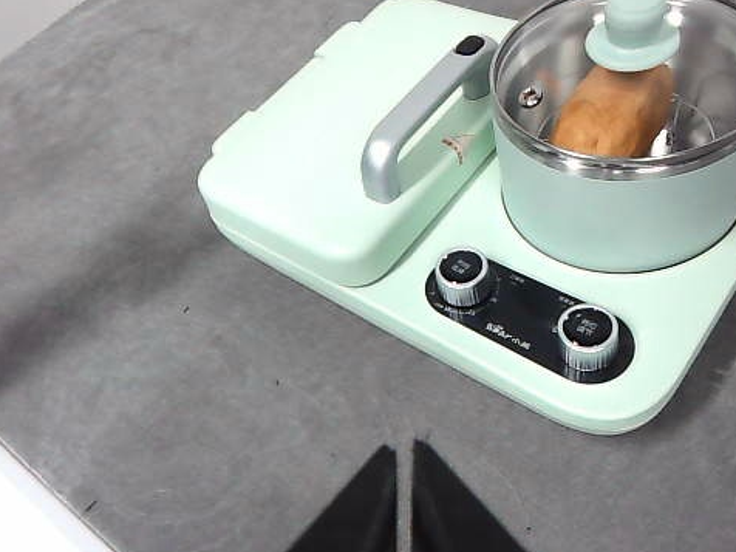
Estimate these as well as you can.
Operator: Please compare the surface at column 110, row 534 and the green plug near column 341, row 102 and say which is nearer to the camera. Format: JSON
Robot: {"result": null}
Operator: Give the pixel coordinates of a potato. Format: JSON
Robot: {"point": [614, 112]}
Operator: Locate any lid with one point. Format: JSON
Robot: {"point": [637, 78]}
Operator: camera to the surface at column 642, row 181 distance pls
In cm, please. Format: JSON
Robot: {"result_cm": 35.6}
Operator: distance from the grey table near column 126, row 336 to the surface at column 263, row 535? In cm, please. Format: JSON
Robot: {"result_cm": 20.6}
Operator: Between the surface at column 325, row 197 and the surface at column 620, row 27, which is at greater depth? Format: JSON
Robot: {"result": "surface at column 325, row 197"}
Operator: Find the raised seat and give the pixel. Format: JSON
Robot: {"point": null}
